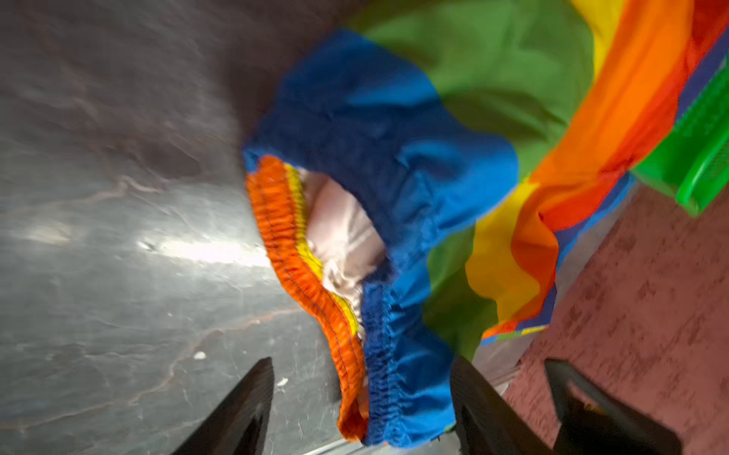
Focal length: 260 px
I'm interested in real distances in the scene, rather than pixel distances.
Measure pixel (x=174, y=188) to pixel (x=400, y=389), straight line. Tell me briefly.
Answer:
The distance is about 0.213 meters.
Measure pixel (x=558, y=77) to pixel (x=155, y=270), straight line. Tell me briefly.
Answer:
The distance is about 0.213 meters.
Measure pixel (x=368, y=14) to pixel (x=601, y=104), straight line. Tell me briefly.
Answer:
The distance is about 0.197 meters.
How much more distant from the viewpoint is pixel (x=601, y=104) than pixel (x=368, y=14)? Tell me briefly.
Answer:
I'd say 0.088 meters.
How far away does pixel (x=400, y=389) sit from the point where this was shot? Tell me briefly.
Answer:
Pixel (x=400, y=389) sits about 0.218 meters away.
Checking: how far is pixel (x=558, y=77) from my camera right now? Tell me briefly.
Answer:
About 0.117 meters from the camera.
